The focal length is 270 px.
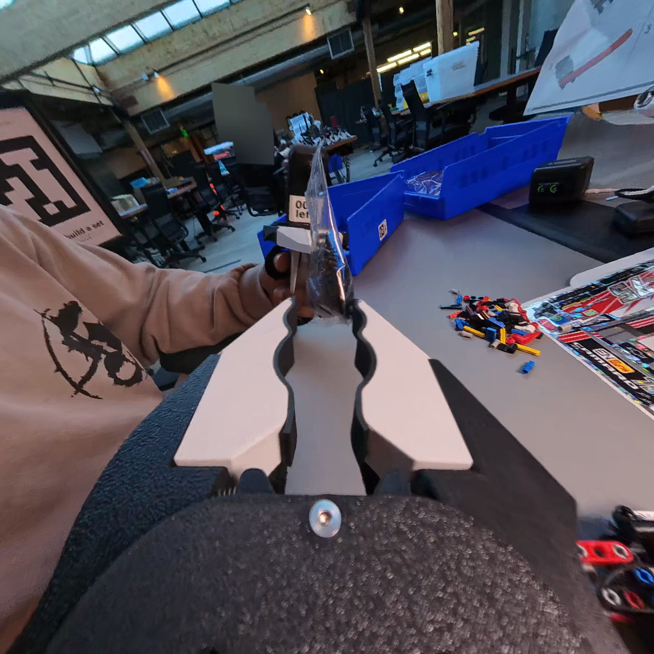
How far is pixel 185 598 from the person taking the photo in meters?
0.04

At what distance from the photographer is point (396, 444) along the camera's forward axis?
0.07 metres

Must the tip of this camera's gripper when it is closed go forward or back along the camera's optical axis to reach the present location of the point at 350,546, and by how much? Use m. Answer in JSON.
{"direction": "back", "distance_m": 0.107}

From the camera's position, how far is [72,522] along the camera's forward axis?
0.736ft

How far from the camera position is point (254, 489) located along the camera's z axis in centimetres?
5.7

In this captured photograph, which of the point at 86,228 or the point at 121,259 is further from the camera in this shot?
the point at 86,228

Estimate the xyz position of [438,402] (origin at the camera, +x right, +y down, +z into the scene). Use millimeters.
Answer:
(31, 21, 77)

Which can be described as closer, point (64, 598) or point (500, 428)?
point (64, 598)

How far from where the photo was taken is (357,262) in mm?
481

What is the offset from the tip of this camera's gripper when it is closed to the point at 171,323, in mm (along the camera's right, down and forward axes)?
(-230, 10, 253)

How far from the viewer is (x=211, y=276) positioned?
0.42m

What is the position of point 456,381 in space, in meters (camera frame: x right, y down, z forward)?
(0.040, 0.017, 0.085)

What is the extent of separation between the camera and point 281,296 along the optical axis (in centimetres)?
33.9

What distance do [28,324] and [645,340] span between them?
560 mm

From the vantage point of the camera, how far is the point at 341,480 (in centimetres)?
22.0

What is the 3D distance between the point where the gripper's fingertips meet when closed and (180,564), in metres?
0.12

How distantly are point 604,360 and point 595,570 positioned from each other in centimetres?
16.9

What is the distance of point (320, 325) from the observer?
0.41m

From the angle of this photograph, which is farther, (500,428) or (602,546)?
(602,546)

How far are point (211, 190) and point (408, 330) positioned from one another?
4.93 m

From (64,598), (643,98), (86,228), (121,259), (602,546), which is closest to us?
(64,598)

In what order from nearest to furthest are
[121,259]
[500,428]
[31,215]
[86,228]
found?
[500,428] < [121,259] < [31,215] < [86,228]

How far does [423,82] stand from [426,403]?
18.274 feet

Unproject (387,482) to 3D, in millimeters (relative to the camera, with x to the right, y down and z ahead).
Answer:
(13, 33, 58)

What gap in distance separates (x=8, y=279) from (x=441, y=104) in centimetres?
385.7

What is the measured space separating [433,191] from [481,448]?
70.9 cm

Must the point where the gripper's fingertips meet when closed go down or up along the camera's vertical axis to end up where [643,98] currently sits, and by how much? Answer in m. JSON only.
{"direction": "up", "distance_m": 0.166}
